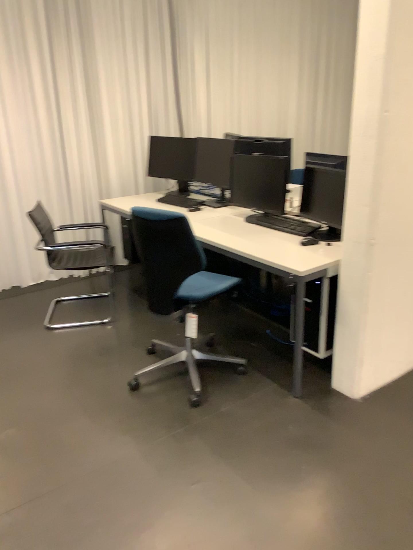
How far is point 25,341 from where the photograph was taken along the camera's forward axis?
3152 mm

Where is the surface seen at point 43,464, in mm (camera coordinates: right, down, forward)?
(-727, 873, 2039)

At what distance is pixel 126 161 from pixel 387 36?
9.55 feet

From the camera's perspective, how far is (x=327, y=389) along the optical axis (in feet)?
8.33

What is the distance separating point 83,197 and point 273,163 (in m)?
1.96

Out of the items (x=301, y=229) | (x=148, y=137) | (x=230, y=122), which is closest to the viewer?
(x=301, y=229)

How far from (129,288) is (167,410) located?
5.96 feet

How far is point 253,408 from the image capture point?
2.39 metres

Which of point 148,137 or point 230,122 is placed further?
point 230,122

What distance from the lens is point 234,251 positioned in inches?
104

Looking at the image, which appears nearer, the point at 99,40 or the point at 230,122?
the point at 99,40

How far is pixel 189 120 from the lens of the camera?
456 cm

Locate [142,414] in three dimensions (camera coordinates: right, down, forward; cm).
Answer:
(-33, 75, 235)

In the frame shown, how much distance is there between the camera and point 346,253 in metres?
2.28

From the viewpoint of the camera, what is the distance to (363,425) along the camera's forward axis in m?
2.23

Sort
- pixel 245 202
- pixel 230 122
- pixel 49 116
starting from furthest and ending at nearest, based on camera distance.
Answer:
pixel 230 122 > pixel 49 116 > pixel 245 202

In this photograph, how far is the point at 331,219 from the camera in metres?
2.70

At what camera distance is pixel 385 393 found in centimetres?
246

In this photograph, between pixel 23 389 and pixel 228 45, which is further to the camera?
pixel 228 45

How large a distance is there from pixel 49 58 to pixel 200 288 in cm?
253

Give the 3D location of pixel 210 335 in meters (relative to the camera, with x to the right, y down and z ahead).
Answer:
(0.03, 0.42, 2.88)

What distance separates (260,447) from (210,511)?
0.43 m

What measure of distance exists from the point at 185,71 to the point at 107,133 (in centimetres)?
100
